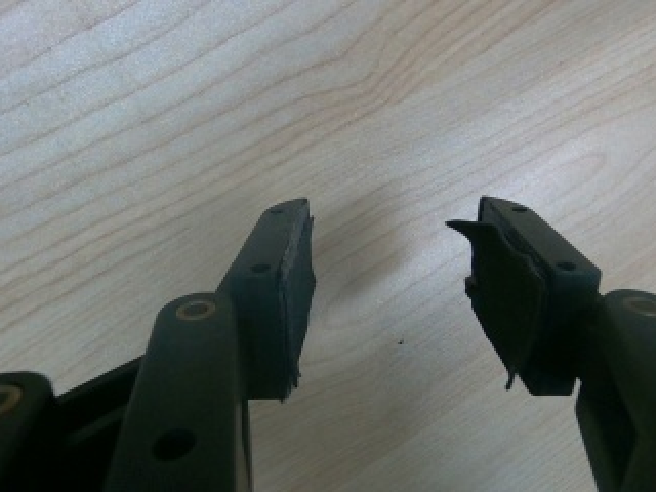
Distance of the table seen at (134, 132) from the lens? 123 mm
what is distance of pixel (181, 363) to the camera 65 mm
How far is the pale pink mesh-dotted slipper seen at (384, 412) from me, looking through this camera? Can't see any pale pink mesh-dotted slipper
